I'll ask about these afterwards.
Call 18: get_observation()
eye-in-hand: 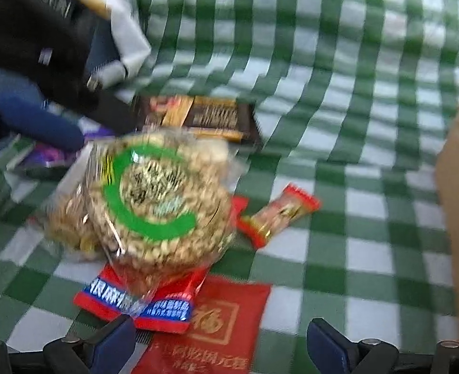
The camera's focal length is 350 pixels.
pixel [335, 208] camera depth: 10.8 in.
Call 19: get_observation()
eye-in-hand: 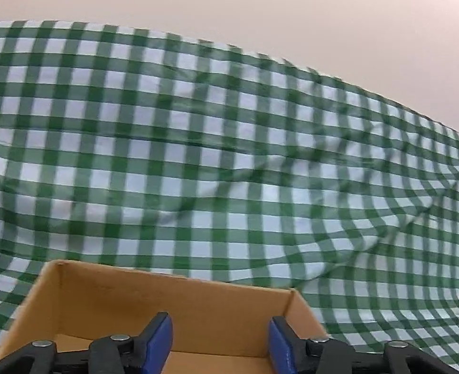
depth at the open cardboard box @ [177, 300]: 14.6 in.
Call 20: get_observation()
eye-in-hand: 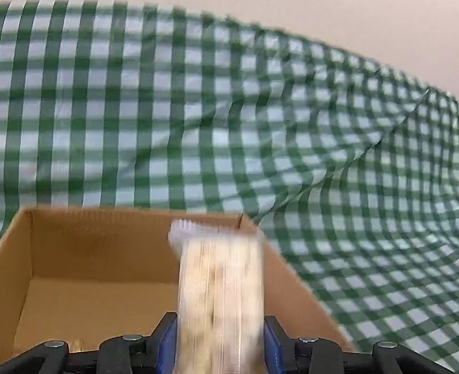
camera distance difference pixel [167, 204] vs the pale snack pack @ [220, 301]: 18.8 in.
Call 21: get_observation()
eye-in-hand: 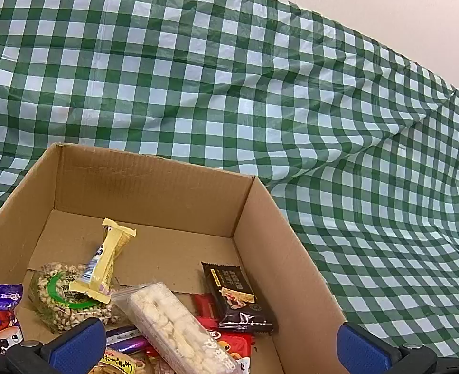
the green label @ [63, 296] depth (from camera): 10.3 in.
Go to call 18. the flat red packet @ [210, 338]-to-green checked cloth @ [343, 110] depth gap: 9.3 in.
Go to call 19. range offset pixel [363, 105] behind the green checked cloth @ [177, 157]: 4.8 in.
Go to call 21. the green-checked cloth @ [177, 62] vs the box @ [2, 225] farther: The green-checked cloth.
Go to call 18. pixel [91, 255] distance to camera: 8.5 in.
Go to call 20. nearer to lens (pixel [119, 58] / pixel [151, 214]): Pixel [151, 214].
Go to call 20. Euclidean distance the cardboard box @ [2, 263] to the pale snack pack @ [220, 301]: 10.3 in.
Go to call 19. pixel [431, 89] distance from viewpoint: 34.3 in.
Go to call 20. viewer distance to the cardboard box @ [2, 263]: 11.1 in.
